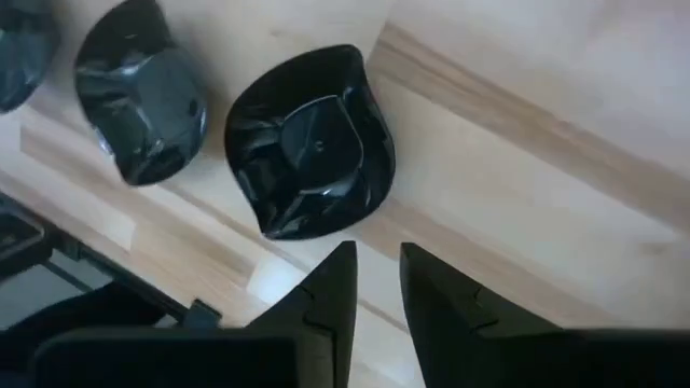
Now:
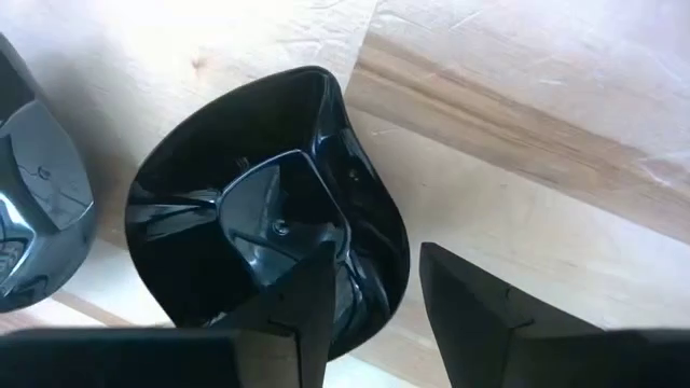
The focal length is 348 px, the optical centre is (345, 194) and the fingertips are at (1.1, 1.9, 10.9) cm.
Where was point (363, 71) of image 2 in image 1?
[381, 47]
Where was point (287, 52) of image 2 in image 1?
[334, 30]
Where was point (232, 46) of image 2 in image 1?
[298, 24]
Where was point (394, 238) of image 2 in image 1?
[389, 157]
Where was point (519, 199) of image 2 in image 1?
[472, 140]
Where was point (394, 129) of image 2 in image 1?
[397, 86]
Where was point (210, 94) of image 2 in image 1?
[281, 54]
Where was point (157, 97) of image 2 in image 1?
[247, 52]
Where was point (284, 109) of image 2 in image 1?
[329, 69]
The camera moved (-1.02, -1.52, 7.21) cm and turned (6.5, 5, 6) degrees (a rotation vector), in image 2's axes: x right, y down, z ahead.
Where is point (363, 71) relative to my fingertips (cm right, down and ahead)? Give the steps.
Same point in image 1: (381, 47)
Lens distortion: small
With the camera's turn undone = (381, 47) rotated by (-6.5, -5, -6) degrees = (337, 91)
Disparity in x = 337 - 363 = -26 px
Pixels from centre = 337 - 345 = -8 px
Depth = (focal length × move right - pixels from centre × move ahead) / disparity = (348 × (-1.02) - (-8) × 7.21) / (-26) = (-354.96 - (-57.68)) / (-26) = -297.28 / (-26) = 11.4 cm
Right of the camera = (x - centre x) × depth / focal length = (363 - 345) × 11.4 / 348 = 0.6 cm
Down from the camera = (y - centre y) × depth / focal length = (71 - 194) × 11.4 / 348 = -4.0 cm
Offset = (right, down, depth) - fingertips = (0.6, -4.0, 11.4) - (1.1, 1.9, 10.9) = (-0.5, -5.9, 0.5) cm
Would closing now pinch that exact spot? no
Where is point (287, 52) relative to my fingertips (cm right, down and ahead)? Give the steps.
Same point in image 1: (334, 30)
Lens distortion: small
With the camera's turn undone = (334, 30) rotated by (-6.5, -5, -6) degrees = (290, 78)
Disparity in y = 78 - 52 = 26 px
Pixels from centre = 78 - 194 = -116 px
Depth = (focal length × move down - pixels from centre × move ahead) / disparity = (348 × (-1.52) - (-116) × 7.21) / 26 = (-528.96 - (-836.36)) / 26 = 307.4 / 26 = 11.8 cm
Right of the camera = (x - centre x) × depth / focal length = (287 - 345) × 11.8 / 348 = -2.0 cm
Down from the camera = (y - centre y) × depth / focal length = (52 - 194) × 11.8 / 348 = -4.8 cm
Offset = (right, down, depth) - fingertips = (-2.0, -4.8, 11.8) - (1.1, 1.9, 10.9) = (-3.1, -6.7, 0.9) cm
Would closing now pinch that exact spot? no
